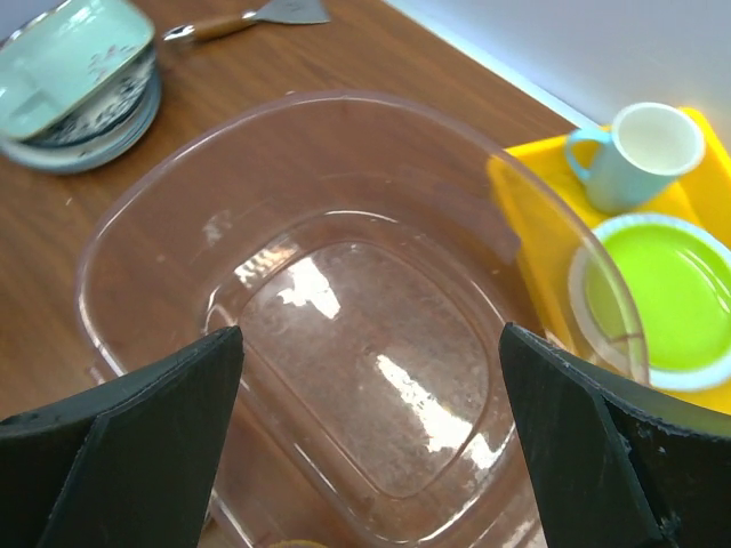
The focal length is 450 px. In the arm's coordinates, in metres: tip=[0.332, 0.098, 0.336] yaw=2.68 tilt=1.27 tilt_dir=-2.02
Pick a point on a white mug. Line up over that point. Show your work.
White mug: pixel (653, 143)
Going straight down, the gripper lands at: (383, 421)
Offset right in the image ≈ 0.261 m
Offset up in the image ≈ 0.245 m
Image right, in the arm's axes = (cos(yaw), sin(yaw)) = (cos(2.68), sin(2.68)) = (-0.895, 0.445)
Image up, in the arm's axes = (-sin(yaw), cos(yaw)) = (-0.445, -0.895)
Move = offset right × image right + offset up × image up = 0.261 × (-0.895, 0.445) + 0.245 × (-0.445, -0.895) = (-0.343, -0.103) m
Goal = tip + move = (0.332, 0.098) + (-0.343, -0.103) = (-0.011, -0.005) m
Distance to move = √((-0.343)² + (-0.103)²) = 0.358 m
Lined up to begin with (within 0.02 m)? 0.358 ≥ 0.02, so no
